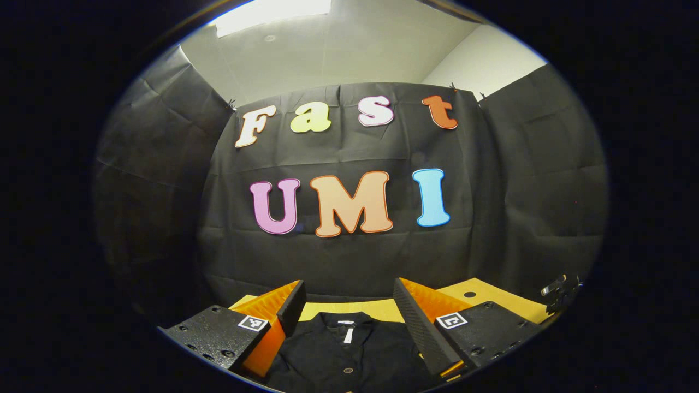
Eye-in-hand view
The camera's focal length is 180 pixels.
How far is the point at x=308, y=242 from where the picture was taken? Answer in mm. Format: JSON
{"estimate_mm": 718}
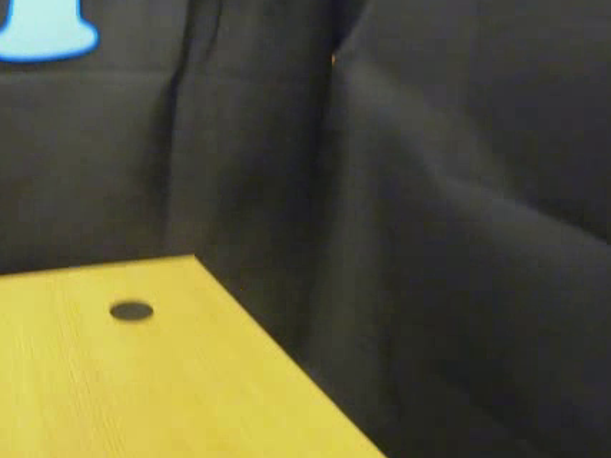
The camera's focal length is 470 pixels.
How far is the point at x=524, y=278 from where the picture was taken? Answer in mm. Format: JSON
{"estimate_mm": 605}
